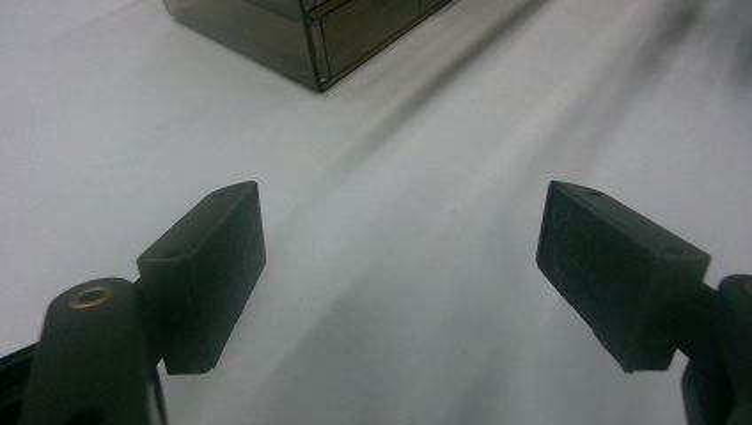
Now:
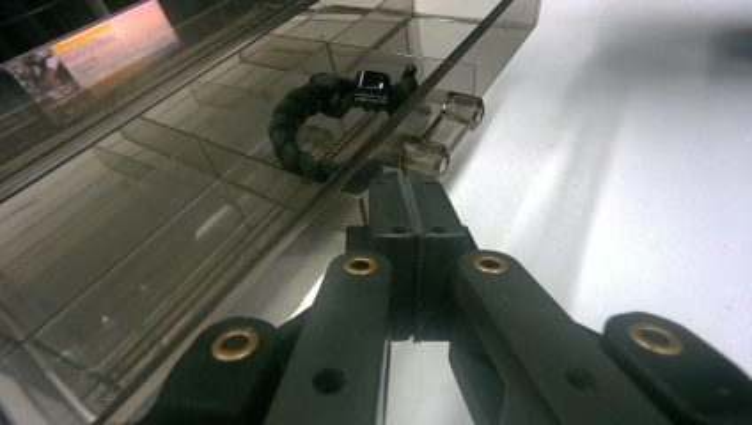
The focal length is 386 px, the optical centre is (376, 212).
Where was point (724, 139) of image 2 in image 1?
out of view
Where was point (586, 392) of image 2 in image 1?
on the gripper
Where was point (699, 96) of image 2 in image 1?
out of view
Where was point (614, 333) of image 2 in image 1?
on the gripper
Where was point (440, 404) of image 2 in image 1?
[565, 98]
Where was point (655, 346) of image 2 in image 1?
on the gripper
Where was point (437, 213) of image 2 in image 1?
on the gripper
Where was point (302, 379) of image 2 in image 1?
on the gripper
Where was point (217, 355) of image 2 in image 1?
on the gripper
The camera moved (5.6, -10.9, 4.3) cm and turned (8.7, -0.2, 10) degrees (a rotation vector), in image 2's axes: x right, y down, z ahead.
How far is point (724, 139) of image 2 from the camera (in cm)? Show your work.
Same point in image 1: out of view, so can't triangulate
Depth ≈ 20.8 cm
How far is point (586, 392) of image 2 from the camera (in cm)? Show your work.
Same point in image 1: it moves with the camera, so can't triangulate
Depth ≈ 4.8 cm
